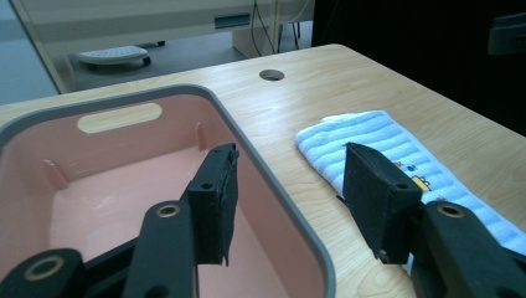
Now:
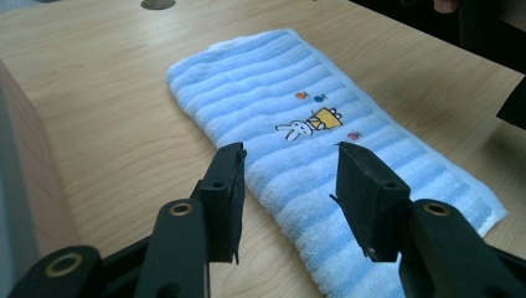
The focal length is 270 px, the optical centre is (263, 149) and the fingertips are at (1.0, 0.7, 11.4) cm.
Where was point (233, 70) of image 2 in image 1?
[345, 139]
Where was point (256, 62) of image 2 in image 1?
[360, 134]
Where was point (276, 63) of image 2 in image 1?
[374, 137]
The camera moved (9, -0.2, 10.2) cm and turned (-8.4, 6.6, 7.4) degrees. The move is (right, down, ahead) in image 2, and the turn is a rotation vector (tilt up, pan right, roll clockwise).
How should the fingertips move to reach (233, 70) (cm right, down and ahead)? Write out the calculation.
Match in image 1: (345, 139)
Lens distortion: small
With the camera's turn undone = (345, 139) rotated by (8.4, -6.6, -7.4) degrees = (309, 91)
Parallax in x = 309 - 233 = 76 px
Pixels from centre = 309 - 263 = 46 px
Depth = (focal length * move right - pixels from centre * move ahead) / parallax = (270 * 9 - 46 * 10.2) / 76 = (2430 - 469.2) / 76 = 1960.8 / 76 = 25.8 cm
Right of the camera = (x - centre x) * depth / focal length = (233 - 263) * 25.8 / 270 = -2.9 cm
Down from the camera = (y - centre y) * depth / focal length = (70 - 149) * 25.8 / 270 = -7.5 cm
From the fingertips = (right, down, depth) - fingertips = (-2.9, -7.5, 25.8) - (1.0, 0.7, 11.4) = (-3.9, -8.2, 14.4) cm
Between the fingers? no
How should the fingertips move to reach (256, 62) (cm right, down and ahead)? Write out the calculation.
Match in image 1: (360, 134)
Lens distortion: small
With the camera's turn undone = (360, 134) rotated by (8.4, -6.6, -7.4) degrees = (323, 85)
Parallax in x = 323 - 256 = 67 px
Pixels from centre = 323 - 263 = 60 px
Depth = (focal length * move right - pixels from centre * move ahead) / parallax = (270 * 9 - 60 * 10.2) / 67 = (2430 - 612) / 67 = 1818 / 67 = 27.1 cm
Right of the camera = (x - centre x) * depth / focal length = (256 - 263) * 27.1 / 270 = -0.7 cm
Down from the camera = (y - centre y) * depth / focal length = (62 - 149) * 27.1 / 270 = -8.7 cm
From the fingertips = (right, down, depth) - fingertips = (-0.7, -8.7, 27.1) - (1.0, 0.7, 11.4) = (-1.7, -9.4, 15.7) cm
Between the fingers? no
